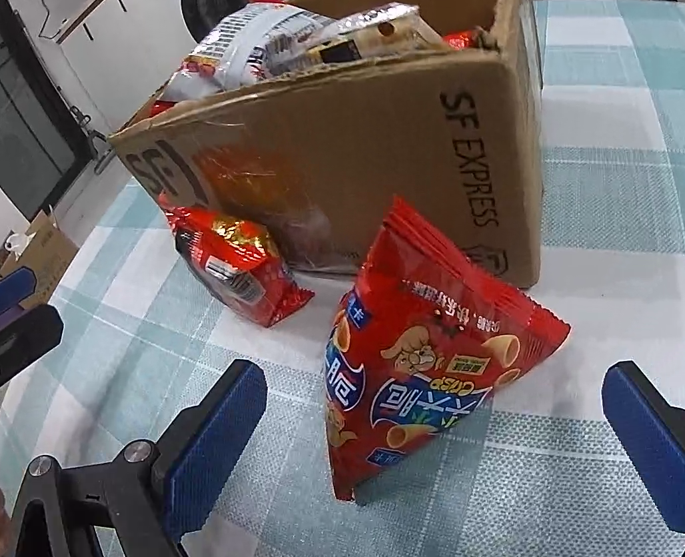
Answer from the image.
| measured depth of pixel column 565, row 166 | 18cm. |
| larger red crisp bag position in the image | column 422, row 364 |
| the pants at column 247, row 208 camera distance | Not in this picture. |
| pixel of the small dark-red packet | column 236, row 268 |
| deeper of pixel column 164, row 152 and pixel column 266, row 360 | Pixel column 266, row 360. |
